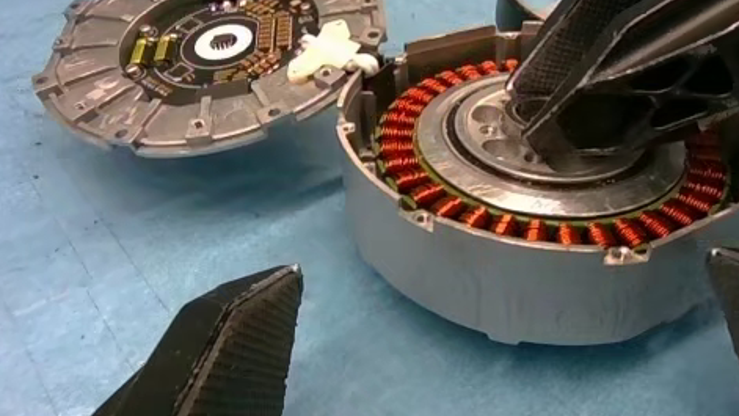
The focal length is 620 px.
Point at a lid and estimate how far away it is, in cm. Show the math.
Location: (212, 44)
Endpoints: (41, 72), (383, 23)
Apparent size = sqrt((383 - 41)^2 + (72 - 23)^2) = 345 px
Real size ≈ 8.8 cm
Depth = focal length * real size / apparent size = 620 * 8.8 / 345 = 15.8 cm
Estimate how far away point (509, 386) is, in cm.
11.9
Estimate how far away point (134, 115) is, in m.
0.15
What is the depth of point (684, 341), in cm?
12.8
